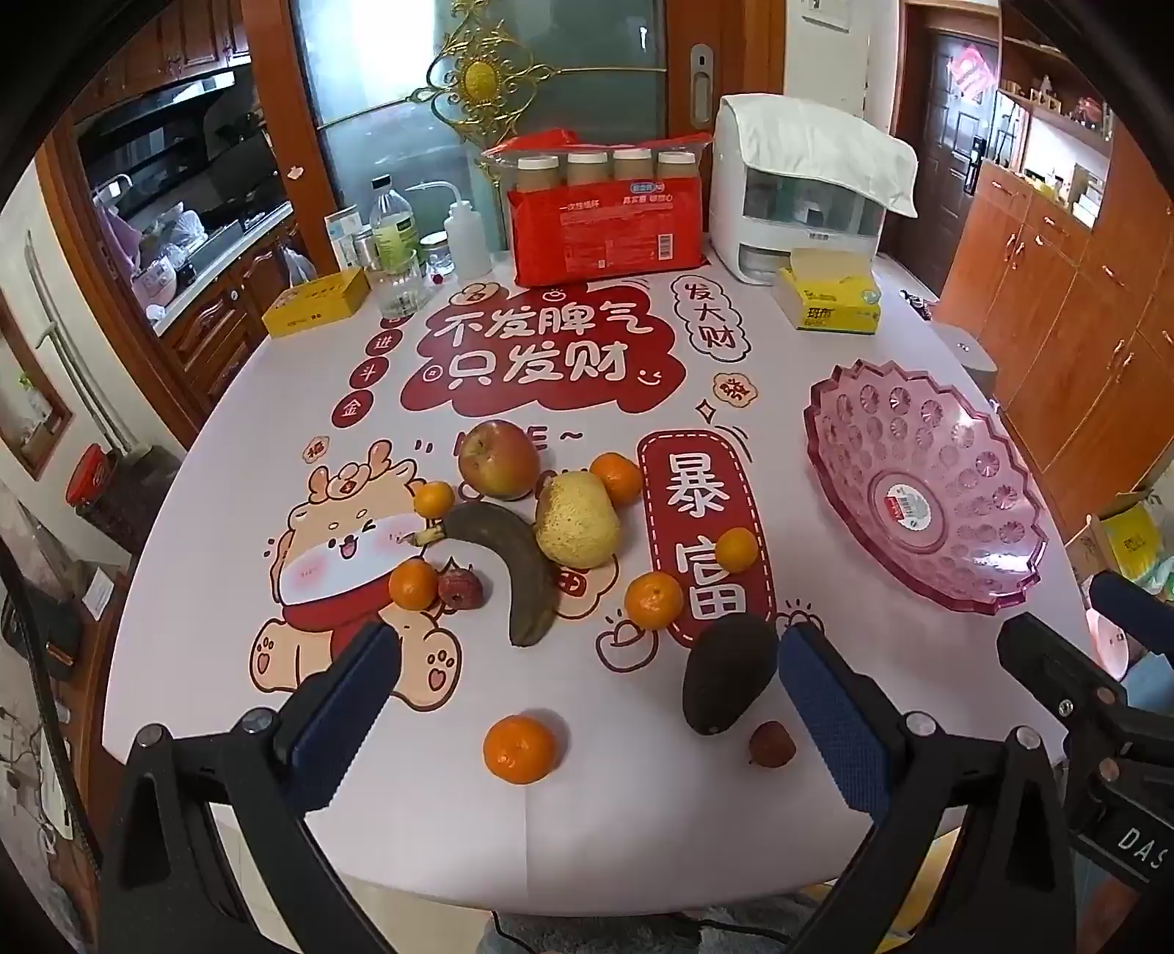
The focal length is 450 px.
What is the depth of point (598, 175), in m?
0.498
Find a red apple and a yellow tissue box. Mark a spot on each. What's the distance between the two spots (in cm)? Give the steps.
Red apple: pixel (499, 459), depth ~ 35.3 cm
Yellow tissue box: pixel (328, 299), depth ~ 59.6 cm
Offset across the image ~ 45.3 cm
Depth offset = 59.6 - 35.3 = 24.3 cm
Distance = sqrt(offset across the image**2 + depth offset**2) = sqrt(45.3**2 + 24.3**2) = 51.4 cm
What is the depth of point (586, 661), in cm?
30.5
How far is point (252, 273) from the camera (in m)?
1.263
